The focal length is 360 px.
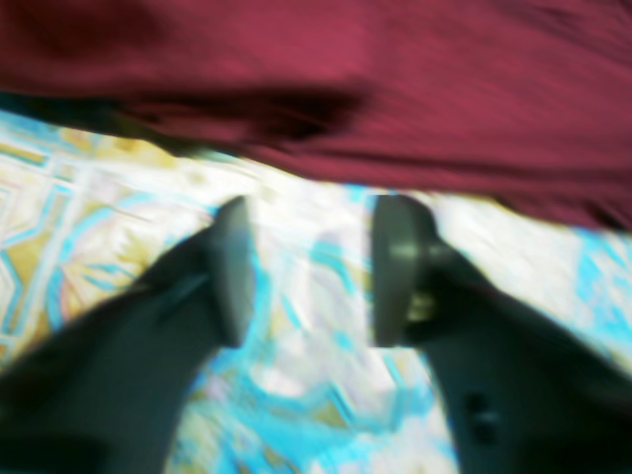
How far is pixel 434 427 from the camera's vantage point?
0.184m

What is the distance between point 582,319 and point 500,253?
0.069 m

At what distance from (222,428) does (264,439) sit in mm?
20

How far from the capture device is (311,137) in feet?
0.600

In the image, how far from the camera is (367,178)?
0.628 feet

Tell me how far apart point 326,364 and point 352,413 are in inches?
1.09

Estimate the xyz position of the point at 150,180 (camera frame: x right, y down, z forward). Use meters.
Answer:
(-0.076, -0.026, 0.166)

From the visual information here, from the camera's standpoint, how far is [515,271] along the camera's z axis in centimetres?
20.9

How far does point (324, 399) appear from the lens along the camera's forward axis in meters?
0.173

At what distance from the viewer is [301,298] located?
0.176 m

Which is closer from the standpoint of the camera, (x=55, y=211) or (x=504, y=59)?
(x=55, y=211)

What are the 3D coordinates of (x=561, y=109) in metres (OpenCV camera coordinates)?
(0.156, -0.081, 0.223)

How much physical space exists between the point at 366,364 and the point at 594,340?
15.1cm

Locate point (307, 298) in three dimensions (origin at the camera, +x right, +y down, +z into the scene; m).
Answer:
(-0.004, 0.030, 0.177)

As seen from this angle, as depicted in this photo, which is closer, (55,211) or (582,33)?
(55,211)

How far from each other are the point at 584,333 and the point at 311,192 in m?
0.189

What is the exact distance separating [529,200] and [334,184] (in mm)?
123

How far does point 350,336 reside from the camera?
0.180 metres

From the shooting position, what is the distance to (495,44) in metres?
0.223

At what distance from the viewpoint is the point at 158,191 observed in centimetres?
16.6

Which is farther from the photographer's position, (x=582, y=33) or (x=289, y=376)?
(x=582, y=33)
